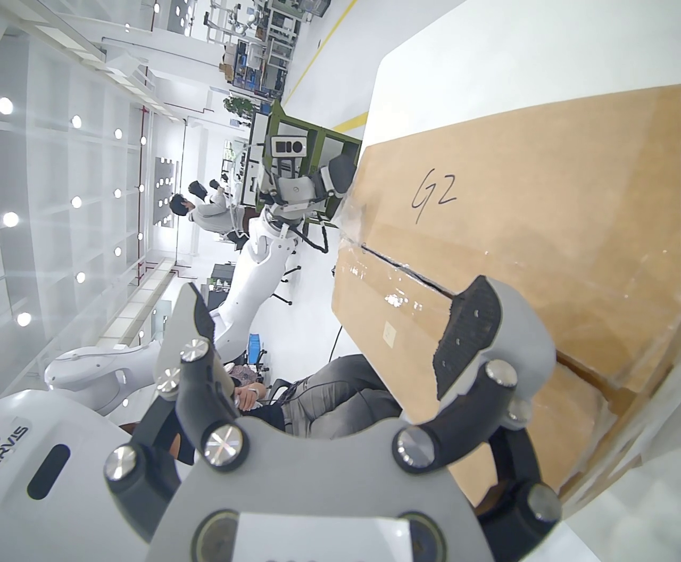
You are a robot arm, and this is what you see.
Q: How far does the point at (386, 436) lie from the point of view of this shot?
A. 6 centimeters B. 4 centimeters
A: A.
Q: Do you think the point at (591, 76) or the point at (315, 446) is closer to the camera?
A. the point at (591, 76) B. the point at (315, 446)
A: B.
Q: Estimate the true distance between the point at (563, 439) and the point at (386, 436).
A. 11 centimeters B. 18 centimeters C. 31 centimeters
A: A.
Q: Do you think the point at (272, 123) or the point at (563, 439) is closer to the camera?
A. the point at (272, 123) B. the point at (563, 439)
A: B.
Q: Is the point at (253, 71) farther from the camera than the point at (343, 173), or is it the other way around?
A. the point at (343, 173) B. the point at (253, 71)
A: B.
